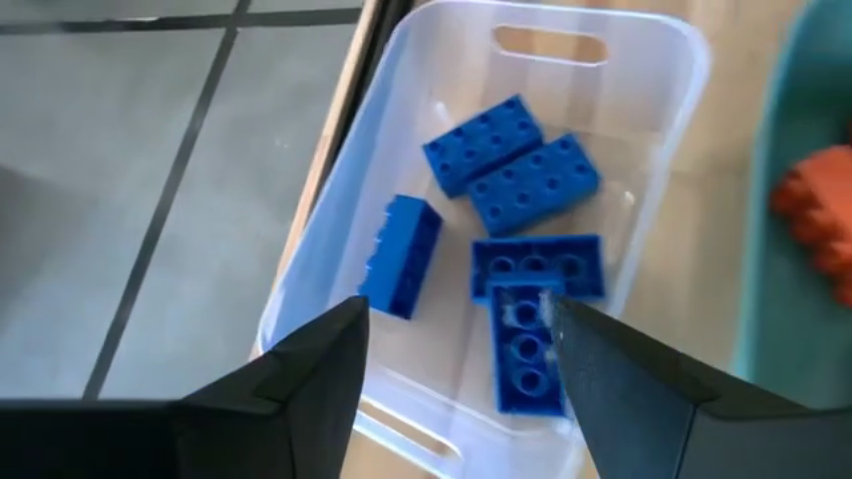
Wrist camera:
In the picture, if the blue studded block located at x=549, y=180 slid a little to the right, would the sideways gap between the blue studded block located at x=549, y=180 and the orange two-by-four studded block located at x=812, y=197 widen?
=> No
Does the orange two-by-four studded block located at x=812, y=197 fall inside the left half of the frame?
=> No
